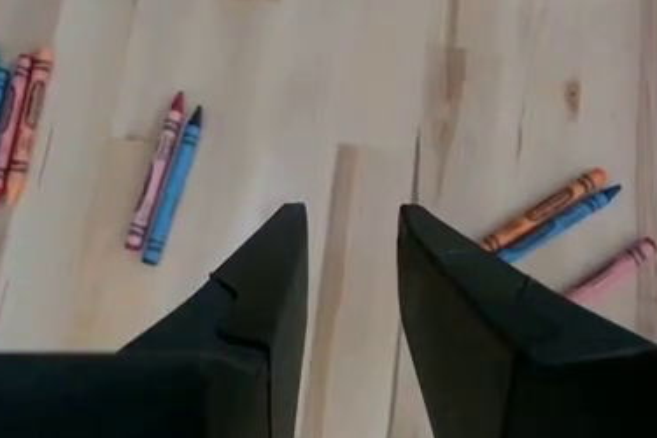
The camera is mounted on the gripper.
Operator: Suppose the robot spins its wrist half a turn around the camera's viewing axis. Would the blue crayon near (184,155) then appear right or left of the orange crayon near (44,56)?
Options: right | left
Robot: left
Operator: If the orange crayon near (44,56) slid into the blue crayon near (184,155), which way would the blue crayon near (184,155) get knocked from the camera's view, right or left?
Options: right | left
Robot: right
